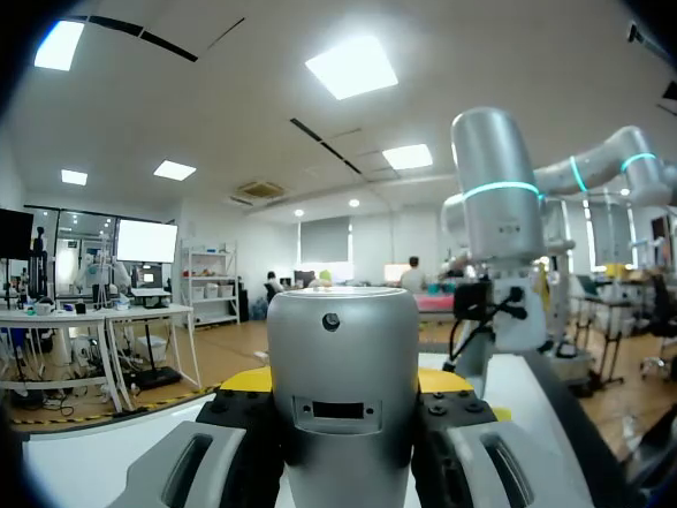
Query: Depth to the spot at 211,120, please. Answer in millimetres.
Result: About 2087 millimetres from the camera.
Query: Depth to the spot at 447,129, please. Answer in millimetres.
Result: About 2415 millimetres from the camera.
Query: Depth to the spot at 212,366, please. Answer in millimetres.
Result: About 2225 millimetres from the camera.
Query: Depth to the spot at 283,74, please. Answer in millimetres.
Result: About 1624 millimetres from the camera.
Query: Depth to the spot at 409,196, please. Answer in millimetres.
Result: About 4489 millimetres from the camera.
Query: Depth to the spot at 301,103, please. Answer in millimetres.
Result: About 2053 millimetres from the camera.
